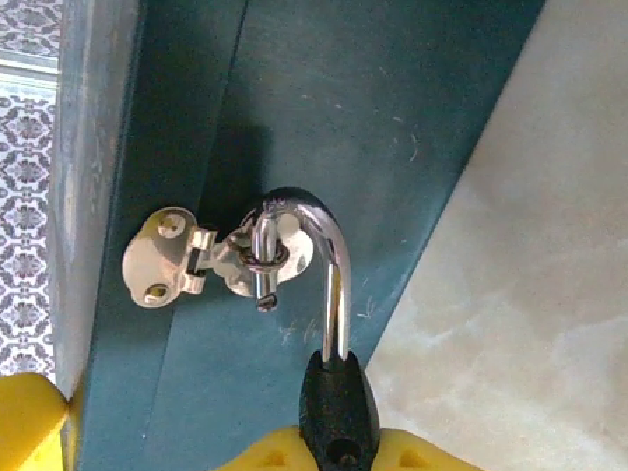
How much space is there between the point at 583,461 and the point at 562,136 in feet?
0.196

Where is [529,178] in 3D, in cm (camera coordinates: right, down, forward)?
(4.3, -1.1, 10.9)

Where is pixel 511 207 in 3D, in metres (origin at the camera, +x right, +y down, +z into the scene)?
(0.041, -0.006, 0.113)

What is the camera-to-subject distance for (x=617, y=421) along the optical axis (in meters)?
0.090

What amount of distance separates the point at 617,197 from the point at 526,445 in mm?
51

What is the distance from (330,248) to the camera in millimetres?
95

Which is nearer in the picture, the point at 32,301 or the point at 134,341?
the point at 134,341

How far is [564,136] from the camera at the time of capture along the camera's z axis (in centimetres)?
10.3

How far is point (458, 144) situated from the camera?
11.9cm

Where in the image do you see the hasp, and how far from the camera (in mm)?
(178, 260), 98 mm

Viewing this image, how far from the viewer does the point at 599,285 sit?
3.73 inches

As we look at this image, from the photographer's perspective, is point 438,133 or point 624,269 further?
point 438,133

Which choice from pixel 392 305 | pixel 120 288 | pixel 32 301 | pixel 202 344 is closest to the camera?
pixel 120 288

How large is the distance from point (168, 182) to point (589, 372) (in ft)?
0.262

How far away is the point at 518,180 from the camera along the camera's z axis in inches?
4.40

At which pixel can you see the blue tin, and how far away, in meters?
(343, 84), 0.095 meters

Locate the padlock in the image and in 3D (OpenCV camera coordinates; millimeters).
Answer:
[337,406], at (4, 28, 89)

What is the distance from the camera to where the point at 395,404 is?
0.471 feet

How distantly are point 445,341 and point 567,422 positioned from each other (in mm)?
35

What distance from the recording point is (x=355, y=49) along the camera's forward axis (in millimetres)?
92
